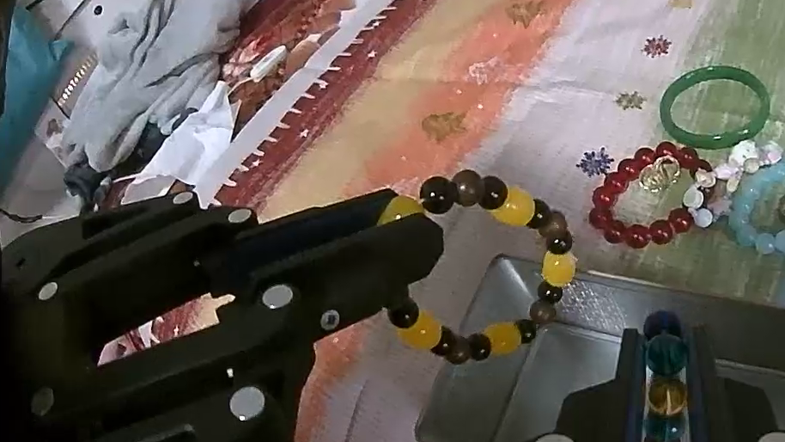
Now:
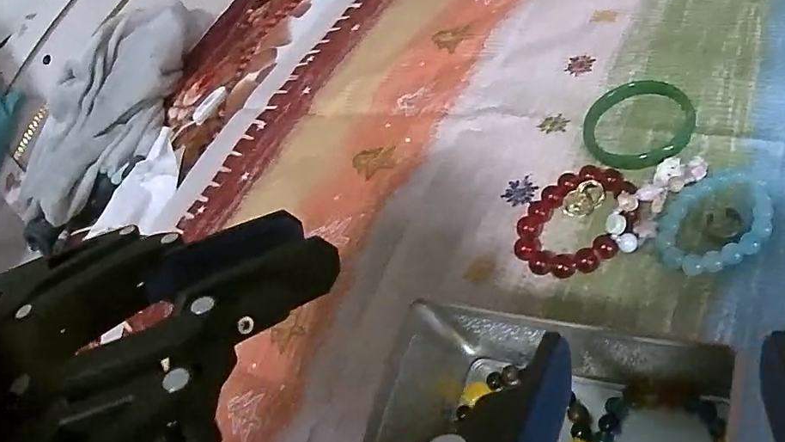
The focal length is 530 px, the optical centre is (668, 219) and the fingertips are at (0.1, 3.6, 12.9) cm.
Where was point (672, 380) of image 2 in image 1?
[747, 350]
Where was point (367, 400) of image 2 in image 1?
[430, 358]
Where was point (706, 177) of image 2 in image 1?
[780, 162]
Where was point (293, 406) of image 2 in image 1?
[346, 359]
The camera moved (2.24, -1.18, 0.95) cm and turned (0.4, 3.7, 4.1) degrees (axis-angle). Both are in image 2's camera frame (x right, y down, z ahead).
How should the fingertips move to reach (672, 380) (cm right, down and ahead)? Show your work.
In image 1: (747, 350)
Lens distortion: small
With the camera's turn undone = (747, 350) rotated by (-0.4, -3.7, -4.1) degrees = (722, 348)
Shift in x = 722 - 672 = 50 px
Pixels from centre = 722 - 668 = 54 px
Depth = (focal length · move right - pixels from centre · move ahead) / shift = (530 · 2.24 - 54 · 0.95) / 50 = (1187.2 - 51.3) / 50 = 1135.9 / 50 = 22.7 cm
Right of the camera ≈ 0.2 cm
Down from the camera ≈ 7.2 cm
Offset = (right, down, depth) - fingertips = (0.2, 7.2, 22.7) - (0.1, 3.6, 12.9) = (0.1, 3.6, 9.8) cm
Between the fingers? no
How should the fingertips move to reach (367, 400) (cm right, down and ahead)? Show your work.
In image 1: (430, 358)
Lens distortion: too large to triangulate
Estimated depth ≈ 24.6 cm
Right of the camera ≈ -16.7 cm
Down from the camera ≈ 10.0 cm
Offset = (right, down, depth) - fingertips = (-16.7, 10.0, 24.6) - (0.1, 3.6, 12.9) = (-16.8, 6.4, 11.7) cm
Between the fingers? no
